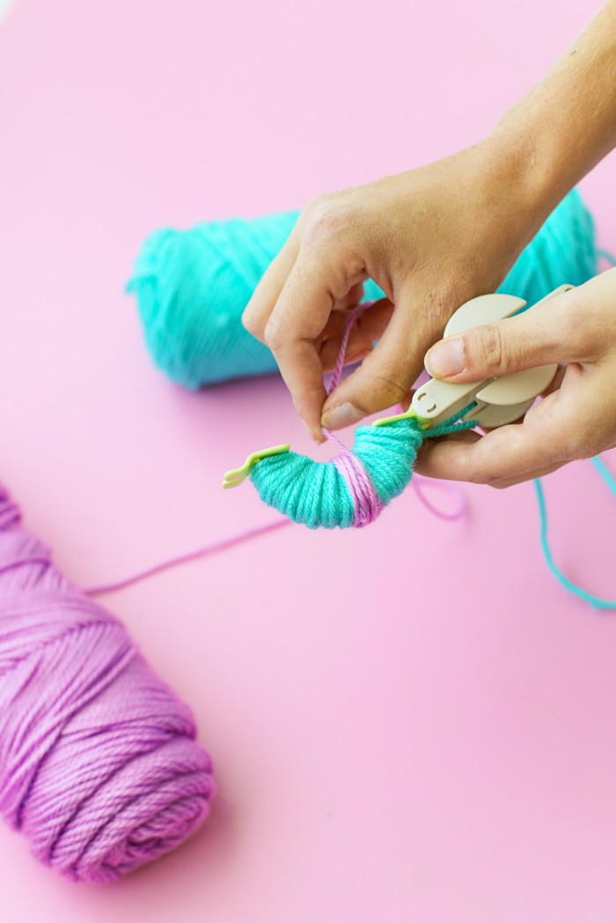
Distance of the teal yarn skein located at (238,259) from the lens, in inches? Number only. 24.4
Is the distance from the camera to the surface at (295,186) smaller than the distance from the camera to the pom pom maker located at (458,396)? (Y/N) N
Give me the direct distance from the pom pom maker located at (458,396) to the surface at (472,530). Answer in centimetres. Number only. 14.8
